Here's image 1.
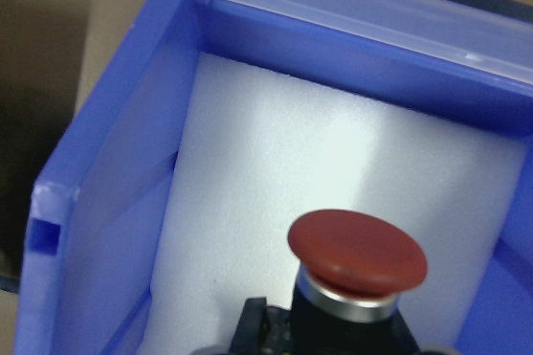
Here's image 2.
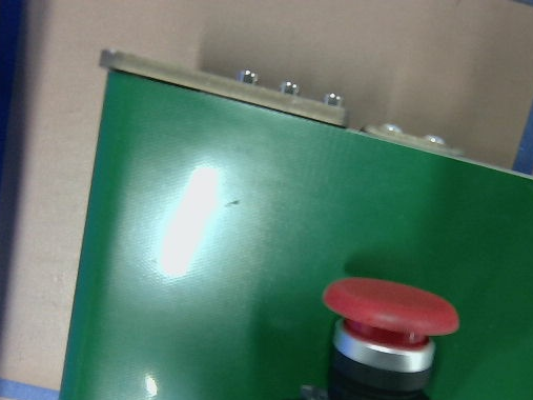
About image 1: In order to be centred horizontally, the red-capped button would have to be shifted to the left.
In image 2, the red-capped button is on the right.
